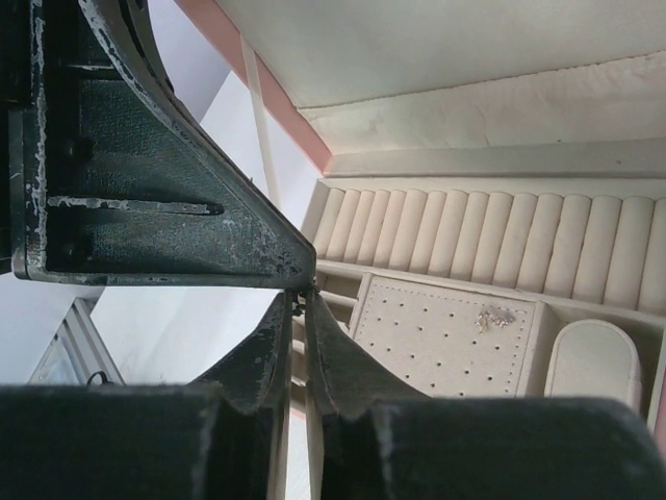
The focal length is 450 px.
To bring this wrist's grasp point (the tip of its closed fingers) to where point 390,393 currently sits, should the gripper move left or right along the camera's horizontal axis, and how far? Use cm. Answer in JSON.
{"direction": "right", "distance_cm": 2.1}

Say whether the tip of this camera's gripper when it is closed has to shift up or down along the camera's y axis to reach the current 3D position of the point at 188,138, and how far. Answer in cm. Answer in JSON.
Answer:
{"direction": "up", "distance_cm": 5.0}

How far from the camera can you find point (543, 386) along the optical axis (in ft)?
0.727

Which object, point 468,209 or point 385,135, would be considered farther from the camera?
point 385,135

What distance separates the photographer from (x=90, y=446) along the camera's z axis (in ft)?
0.096

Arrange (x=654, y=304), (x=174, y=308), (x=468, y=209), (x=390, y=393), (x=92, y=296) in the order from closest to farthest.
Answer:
(x=390, y=393) → (x=654, y=304) → (x=468, y=209) → (x=174, y=308) → (x=92, y=296)

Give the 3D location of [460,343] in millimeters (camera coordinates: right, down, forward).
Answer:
(69, 51, 249)

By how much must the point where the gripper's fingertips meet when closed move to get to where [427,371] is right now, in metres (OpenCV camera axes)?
(0.064, 0.051, 0.105)

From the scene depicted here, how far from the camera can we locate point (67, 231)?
0.128 m

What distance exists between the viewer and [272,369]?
0.084 m

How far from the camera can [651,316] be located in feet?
0.662

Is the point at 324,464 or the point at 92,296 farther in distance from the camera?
the point at 92,296

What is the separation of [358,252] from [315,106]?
10.5 cm

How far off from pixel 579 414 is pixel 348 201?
310 mm

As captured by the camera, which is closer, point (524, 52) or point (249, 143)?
point (524, 52)

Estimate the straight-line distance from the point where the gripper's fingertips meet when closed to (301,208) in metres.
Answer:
0.324

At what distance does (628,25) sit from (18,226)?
0.228m

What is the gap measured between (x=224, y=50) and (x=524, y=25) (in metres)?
0.169

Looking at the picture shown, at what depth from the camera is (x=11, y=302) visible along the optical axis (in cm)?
63.9

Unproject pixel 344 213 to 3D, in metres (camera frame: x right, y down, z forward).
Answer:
(0.008, -0.028, 0.337)

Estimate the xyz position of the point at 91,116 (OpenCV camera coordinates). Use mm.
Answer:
(-72, -40, 128)

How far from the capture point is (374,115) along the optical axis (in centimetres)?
28.6

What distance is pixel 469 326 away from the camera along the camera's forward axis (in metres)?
0.250

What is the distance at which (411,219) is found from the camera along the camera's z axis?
0.989ft

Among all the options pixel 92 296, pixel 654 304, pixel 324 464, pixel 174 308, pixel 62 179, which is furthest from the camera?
pixel 92 296

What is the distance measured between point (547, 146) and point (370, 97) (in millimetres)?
104
